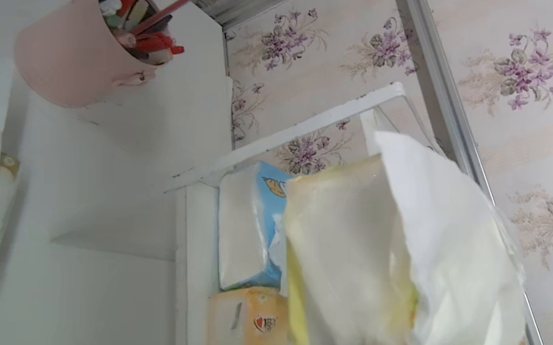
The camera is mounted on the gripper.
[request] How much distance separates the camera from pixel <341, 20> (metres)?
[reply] It's roughly 0.735 m from the lens.
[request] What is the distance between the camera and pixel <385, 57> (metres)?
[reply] 0.675 m or so.
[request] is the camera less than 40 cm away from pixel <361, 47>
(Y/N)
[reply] N
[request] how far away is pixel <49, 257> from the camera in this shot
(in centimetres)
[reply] It's 44.1 cm away.
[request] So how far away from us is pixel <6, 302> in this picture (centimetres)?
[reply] The camera is 40.1 cm from pixel <6, 302>.
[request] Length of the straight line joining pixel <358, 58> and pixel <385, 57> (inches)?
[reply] About 2.0 in apart.
